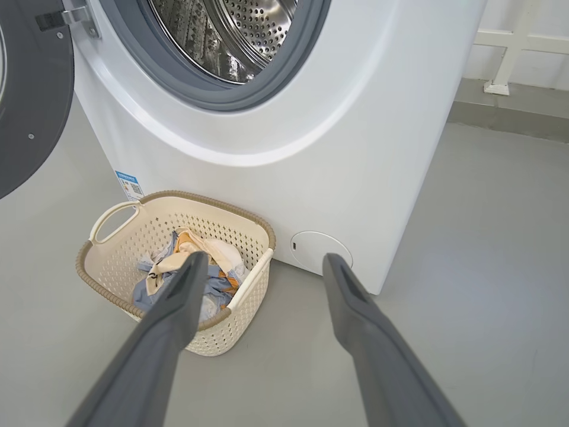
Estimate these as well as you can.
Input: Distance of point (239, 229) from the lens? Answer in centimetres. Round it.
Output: 49 centimetres
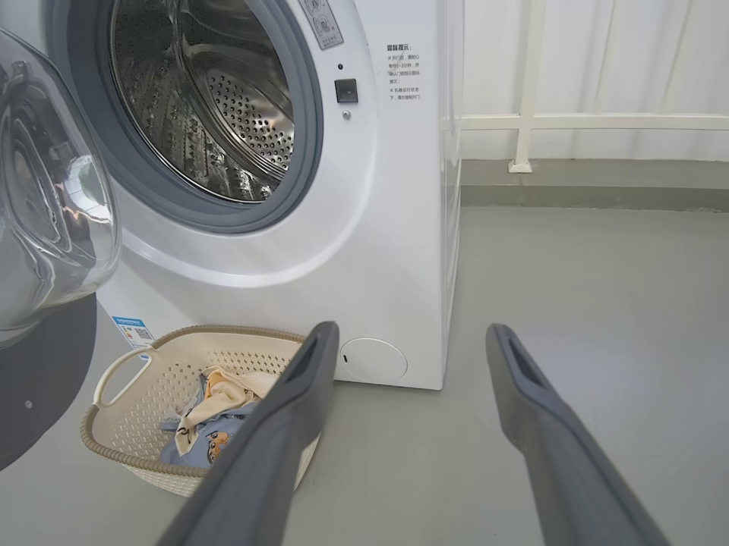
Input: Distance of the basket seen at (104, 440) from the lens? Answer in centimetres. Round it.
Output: 47 centimetres
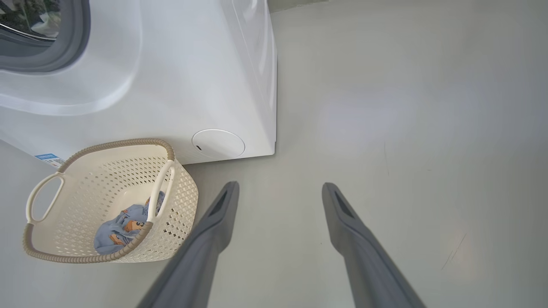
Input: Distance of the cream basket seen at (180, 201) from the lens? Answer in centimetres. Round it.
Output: 37 centimetres
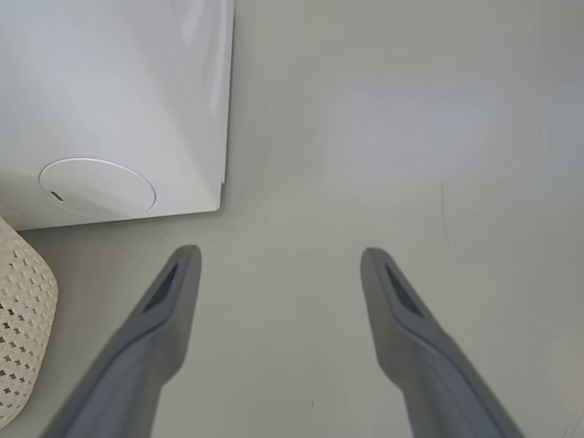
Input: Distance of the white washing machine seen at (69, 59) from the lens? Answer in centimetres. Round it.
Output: 24 centimetres
